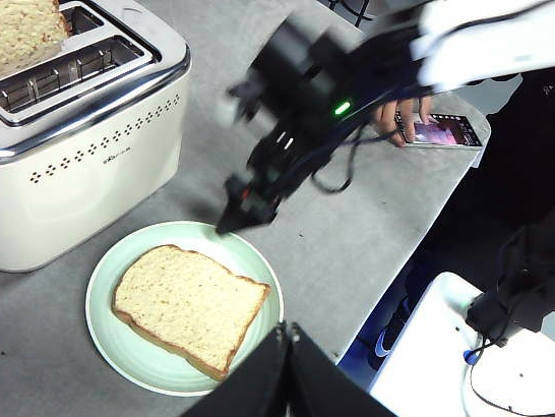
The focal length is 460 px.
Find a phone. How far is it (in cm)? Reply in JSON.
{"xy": [452, 131], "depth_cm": 82.5}
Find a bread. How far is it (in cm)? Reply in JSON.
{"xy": [179, 299], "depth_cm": 49.0}
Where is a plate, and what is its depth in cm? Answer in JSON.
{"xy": [159, 370], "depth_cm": 44.9}
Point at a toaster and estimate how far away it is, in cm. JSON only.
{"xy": [66, 141], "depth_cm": 36.6}
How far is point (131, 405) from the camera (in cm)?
43.0
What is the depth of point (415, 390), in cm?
51.6
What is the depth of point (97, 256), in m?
0.504
